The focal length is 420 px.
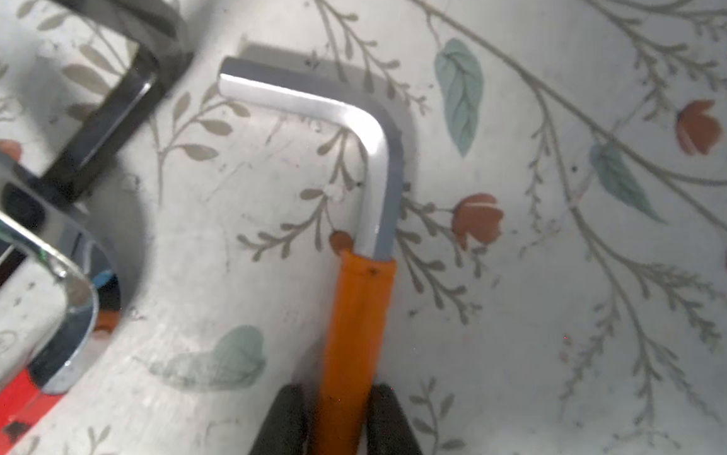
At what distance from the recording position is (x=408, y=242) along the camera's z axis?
0.097 m

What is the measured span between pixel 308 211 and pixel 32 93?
0.064 m

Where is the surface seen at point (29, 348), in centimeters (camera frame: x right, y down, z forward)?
(-7.5, 2.5, 9.4)

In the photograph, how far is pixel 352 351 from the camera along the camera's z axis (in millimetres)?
90

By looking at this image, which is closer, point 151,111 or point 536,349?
point 151,111

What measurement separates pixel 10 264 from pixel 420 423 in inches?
3.73

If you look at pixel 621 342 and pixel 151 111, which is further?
pixel 621 342

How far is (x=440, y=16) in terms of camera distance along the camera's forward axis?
88 millimetres

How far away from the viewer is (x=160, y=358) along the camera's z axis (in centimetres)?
9.7

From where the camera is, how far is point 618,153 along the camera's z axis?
97mm

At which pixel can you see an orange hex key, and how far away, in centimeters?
(355,311), 8.8 centimeters

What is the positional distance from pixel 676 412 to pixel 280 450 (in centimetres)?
9.3

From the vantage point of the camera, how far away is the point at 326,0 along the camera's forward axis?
8.6 centimetres

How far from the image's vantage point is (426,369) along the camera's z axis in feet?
0.338

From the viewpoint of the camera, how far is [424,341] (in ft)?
0.334

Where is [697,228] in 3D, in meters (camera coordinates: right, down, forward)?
(0.076, -0.001, 0.102)
